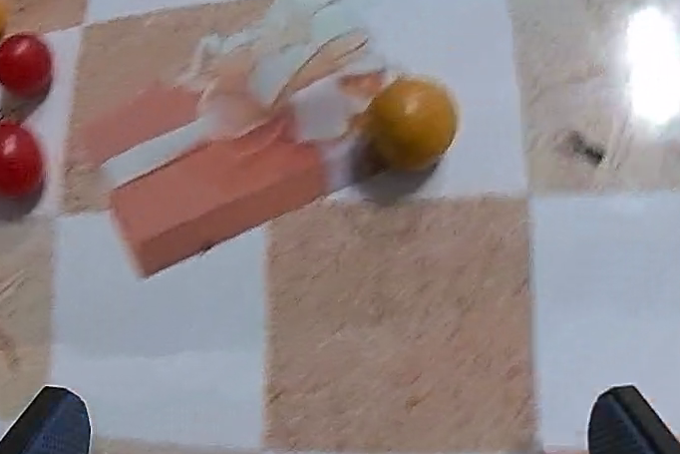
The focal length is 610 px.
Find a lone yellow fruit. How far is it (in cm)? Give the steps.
Pixel: (412, 124)
Edges: (373, 154), (450, 93)
Size in pixels = sqrt((450 - 373)^2 + (154 - 93)^2) = 98 px
Actual size ≈ 2.4 cm
Distance = focal length * actual size / size in pixels = 610 * 2.4 / 98 = 14.9 cm
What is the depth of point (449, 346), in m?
0.145
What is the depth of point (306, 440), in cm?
14.5
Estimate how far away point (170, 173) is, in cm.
16.7
